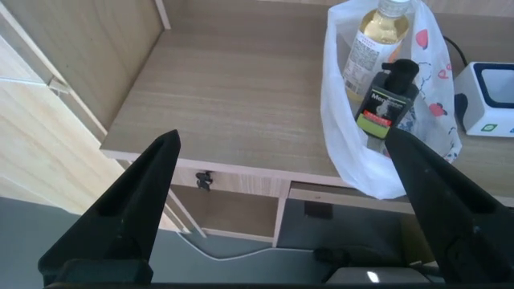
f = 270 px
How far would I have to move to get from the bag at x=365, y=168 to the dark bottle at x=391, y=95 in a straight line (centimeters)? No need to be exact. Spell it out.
Twelve centimetres.

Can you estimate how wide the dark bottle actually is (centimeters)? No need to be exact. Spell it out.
Six centimetres.

